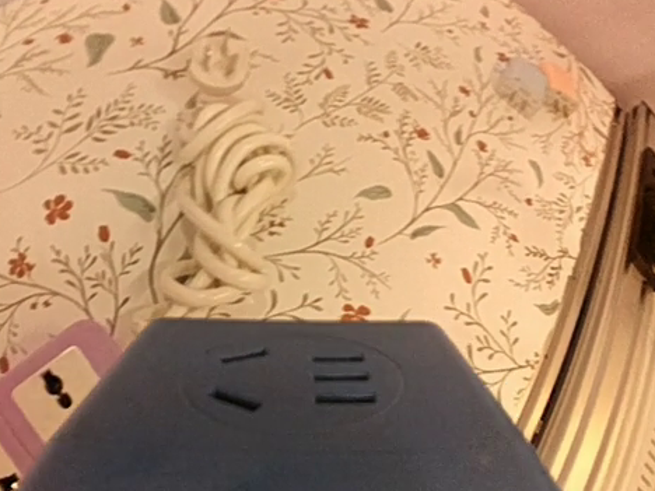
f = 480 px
**What's the depth of the table at x=433, y=119 in this frame? Measure in inches.**
The camera is 13.7 inches from the table at x=433, y=119.

**What's the depth of the blue socket cube at x=293, y=483 in this frame? Measure in inches.**
The camera is 1.7 inches from the blue socket cube at x=293, y=483.

**What's the depth of pixel x=14, y=246 in this frame? Measure in inches.**
The camera is 8.0 inches from pixel x=14, y=246.

**What's the depth of pixel x=45, y=94 in this frame? Measure in inches.**
The camera is 9.5 inches from pixel x=45, y=94.

**What's the depth of pixel x=300, y=105 in this frame? Measure in inches.**
The camera is 12.0 inches from pixel x=300, y=105.

**What's the depth of pixel x=14, y=139 in this frame? Measure in inches.**
The camera is 8.8 inches from pixel x=14, y=139.

**Out of pixel x=276, y=116 and pixel x=514, y=127, which is closer in?**
Should be pixel x=276, y=116.

**how far is the table at x=433, y=119 from the blue socket cube at x=293, y=483 in real life
Measure in inches.**
Close to 13.3 inches.

